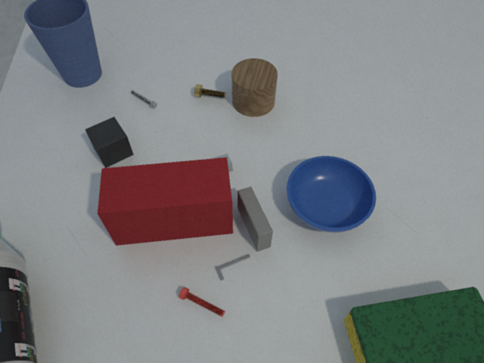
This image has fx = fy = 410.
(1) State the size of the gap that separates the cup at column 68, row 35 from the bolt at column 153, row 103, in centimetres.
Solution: 5.2
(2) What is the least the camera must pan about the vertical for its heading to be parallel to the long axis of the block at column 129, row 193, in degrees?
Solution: 83
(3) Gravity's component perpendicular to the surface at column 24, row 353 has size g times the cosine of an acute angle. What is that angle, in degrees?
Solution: 71
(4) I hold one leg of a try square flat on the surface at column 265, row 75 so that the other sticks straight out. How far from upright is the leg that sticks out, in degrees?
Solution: 0
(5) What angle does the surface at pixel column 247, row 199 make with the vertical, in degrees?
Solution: 89
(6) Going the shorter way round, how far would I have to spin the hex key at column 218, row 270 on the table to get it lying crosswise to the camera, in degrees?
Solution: 24
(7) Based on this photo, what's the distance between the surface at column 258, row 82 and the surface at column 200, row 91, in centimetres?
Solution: 7.7
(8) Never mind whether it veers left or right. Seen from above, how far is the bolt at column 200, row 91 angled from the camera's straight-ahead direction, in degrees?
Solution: 78
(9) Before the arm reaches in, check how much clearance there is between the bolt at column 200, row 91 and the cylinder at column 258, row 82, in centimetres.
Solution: 0.8
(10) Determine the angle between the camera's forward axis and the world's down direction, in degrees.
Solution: 34
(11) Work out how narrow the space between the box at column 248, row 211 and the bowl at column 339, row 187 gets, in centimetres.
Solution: 2.9
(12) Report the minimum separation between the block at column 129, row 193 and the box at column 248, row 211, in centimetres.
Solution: 0.7
